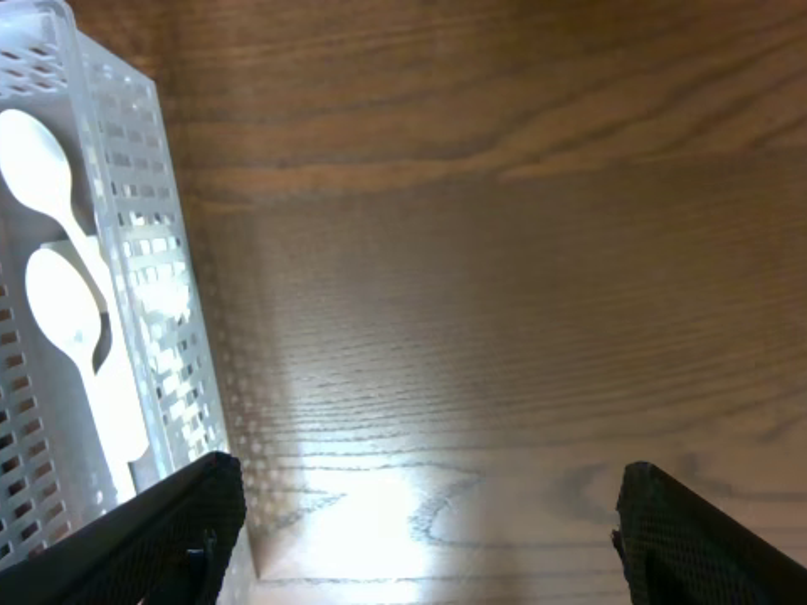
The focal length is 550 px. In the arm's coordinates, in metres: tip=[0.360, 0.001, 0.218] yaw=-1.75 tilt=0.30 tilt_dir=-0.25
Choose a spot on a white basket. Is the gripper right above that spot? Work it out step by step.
White basket: at (4, 481)
Where the gripper would land: (420, 310)
Offset right in the picture ~ -0.227 m
Offset up in the picture ~ -0.090 m
Picture right, in the arm's axes = (cos(yaw), sin(yaw)) = (cos(-1.75), sin(-1.75)) = (-0.178, -0.984)
Picture up, in the arm's axes = (-sin(yaw), cos(yaw)) = (0.984, -0.178)
Move = offset right * picture right + offset up * picture up = -0.227 * (-0.178, -0.984) + (-0.090) * (0.984, -0.178) = (-0.048, 0.239) m
Goal = tip + move = (0.360, 0.001) + (-0.048, 0.239) = (0.312, 0.240) m
Length of the move = sqrt((-0.048)**2 + 0.239**2) = 0.244 m
Lined up (within 0.02 m)? 0.244 >= 0.02, so no
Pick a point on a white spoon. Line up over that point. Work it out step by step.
White spoon: at (56, 288)
Where the gripper would land: (420, 310)
Offset right in the picture ~ -0.205 m
Offset up in the picture ~ 0.014 m
Picture right, in the arm's axes = (cos(yaw), sin(yaw)) = (cos(-1.75), sin(-1.75)) = (-0.178, -0.984)
Picture up, in the arm's axes = (-sin(yaw), cos(yaw)) = (0.984, -0.178)
Move = offset right * picture right + offset up * picture up = -0.205 * (-0.178, -0.984) + 0.014 * (0.984, -0.178) = (0.050, 0.199) m
Goal = tip + move = (0.360, 0.001) + (0.050, 0.199) = (0.410, 0.200) m
Length of the move = sqrt(0.050**2 + 0.199**2) = 0.205 m
Lined up already (within 0.02 m)? 0.205 >= 0.02, so no
